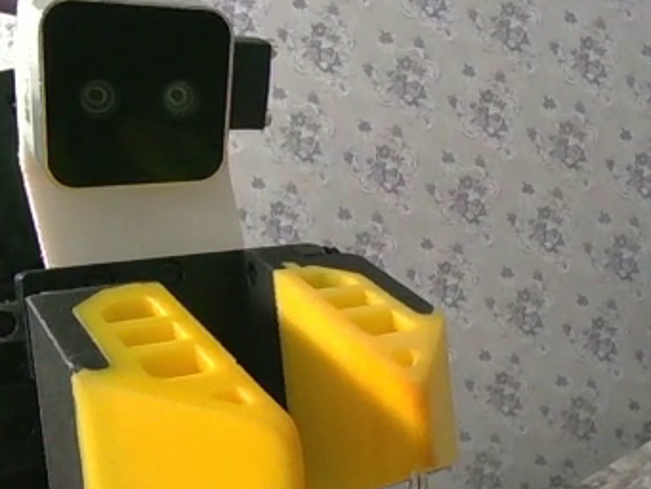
[request] From the camera's point of view, which is nearer: point <168, 348> or point <482, 144>?
A: point <482, 144>
B: point <168, 348>
[reply] B: point <168, 348>
[request] Report the depth value at point <279, 151>.
A: 146.3 cm
B: 72.6 cm
[reply] B: 72.6 cm
[request] ok so point <287, 297> and point <585, 386>, which one is further away from the camera in this shot
A: point <287, 297>
B: point <585, 386>
[reply] B: point <585, 386>
[request] what depth is point <210, 270> at
A: 27.1 cm
B: 12.9 cm
C: 39.2 cm
D: 18.7 cm
[reply] D: 18.7 cm
